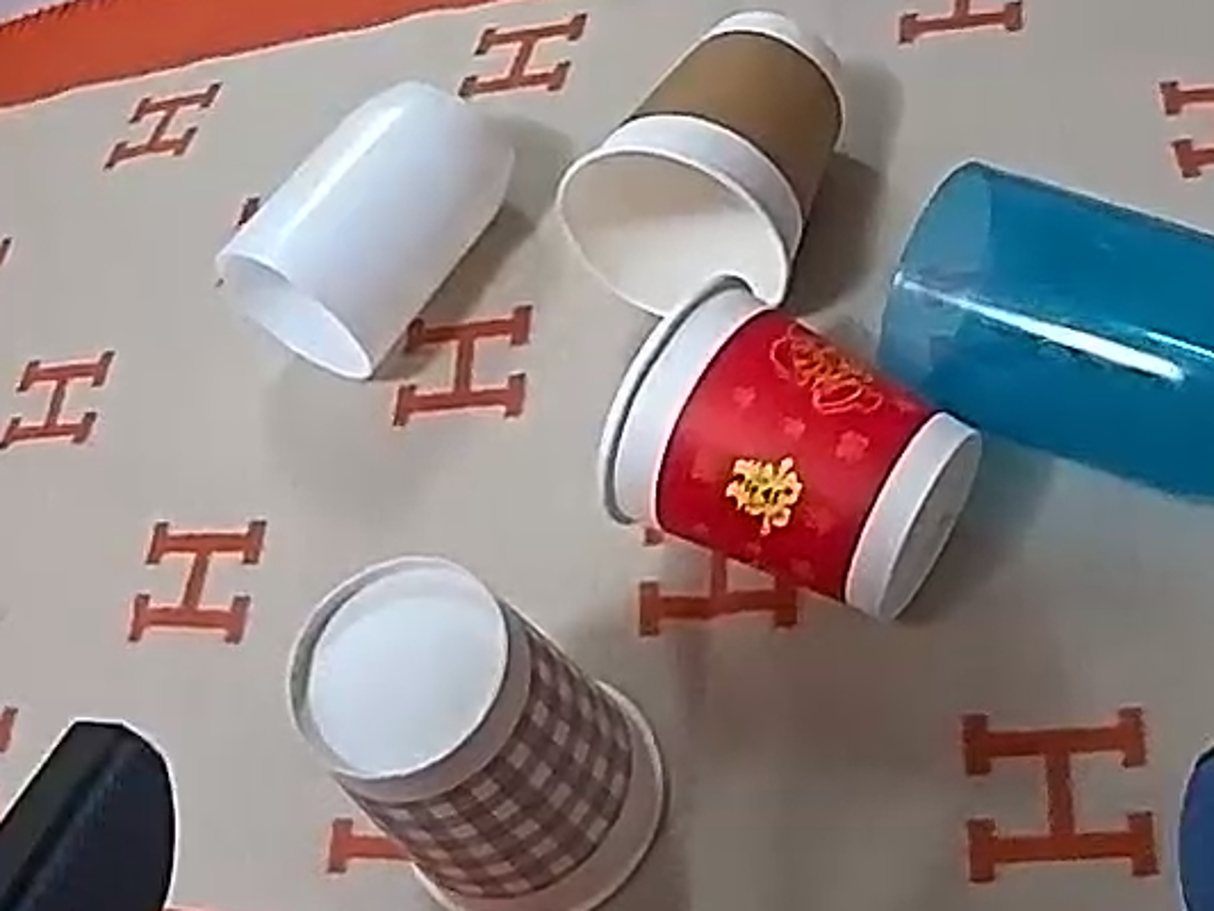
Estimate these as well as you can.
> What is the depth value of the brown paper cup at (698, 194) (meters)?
roughly 0.410 meters
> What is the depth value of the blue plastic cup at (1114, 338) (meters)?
roughly 0.342 meters
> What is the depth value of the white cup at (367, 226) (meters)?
roughly 0.449 meters
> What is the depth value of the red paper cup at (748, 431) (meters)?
roughly 0.345 meters
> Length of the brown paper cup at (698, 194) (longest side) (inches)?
roughly 3.9 inches
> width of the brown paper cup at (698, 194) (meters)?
roughly 0.066 meters
